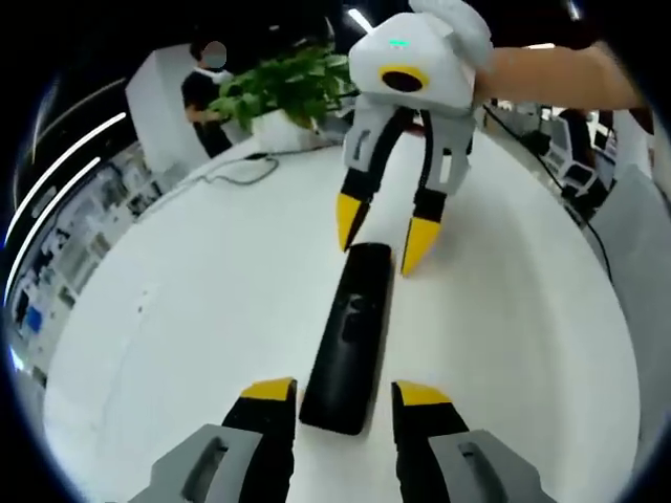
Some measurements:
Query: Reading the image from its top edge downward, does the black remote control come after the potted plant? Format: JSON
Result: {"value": "yes"}
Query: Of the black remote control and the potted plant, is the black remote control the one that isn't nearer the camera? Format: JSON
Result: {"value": "no"}
